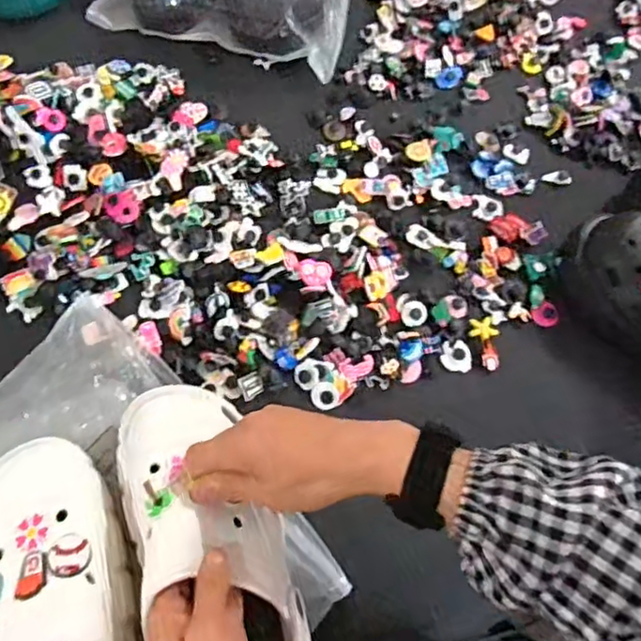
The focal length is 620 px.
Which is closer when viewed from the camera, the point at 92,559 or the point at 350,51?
the point at 92,559

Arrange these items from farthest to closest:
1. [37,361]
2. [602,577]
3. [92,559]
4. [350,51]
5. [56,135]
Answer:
[350,51] > [56,135] > [37,361] > [92,559] > [602,577]

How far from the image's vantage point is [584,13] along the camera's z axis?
0.774 m

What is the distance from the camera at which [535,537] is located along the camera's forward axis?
14.02 inches

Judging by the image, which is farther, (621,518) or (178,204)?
(178,204)

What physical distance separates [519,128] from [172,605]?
0.580 meters

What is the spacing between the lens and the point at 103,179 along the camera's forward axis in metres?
0.590

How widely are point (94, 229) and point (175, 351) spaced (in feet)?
0.471

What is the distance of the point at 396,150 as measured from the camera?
65.9 cm

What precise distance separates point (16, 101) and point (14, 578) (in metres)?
0.432

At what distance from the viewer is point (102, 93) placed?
1.986 ft

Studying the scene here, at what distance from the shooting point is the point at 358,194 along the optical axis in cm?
63.7

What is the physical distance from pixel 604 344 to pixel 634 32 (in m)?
0.423

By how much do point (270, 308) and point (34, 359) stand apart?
0.213 metres

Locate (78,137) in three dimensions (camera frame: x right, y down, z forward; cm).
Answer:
(-24.8, -18.7, 59.1)

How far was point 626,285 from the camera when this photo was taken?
0.584m

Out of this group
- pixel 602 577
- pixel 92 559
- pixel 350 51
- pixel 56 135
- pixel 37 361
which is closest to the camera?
pixel 602 577

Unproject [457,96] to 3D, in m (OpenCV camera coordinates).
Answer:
(0.154, -0.256, 0.699)

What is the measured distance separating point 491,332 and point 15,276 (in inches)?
17.53

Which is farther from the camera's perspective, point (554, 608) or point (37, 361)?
point (37, 361)

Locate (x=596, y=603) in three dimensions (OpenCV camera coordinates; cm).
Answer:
(13.4, 13.8, 34.8)

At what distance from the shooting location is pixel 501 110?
27.73 inches

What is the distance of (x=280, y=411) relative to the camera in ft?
1.457
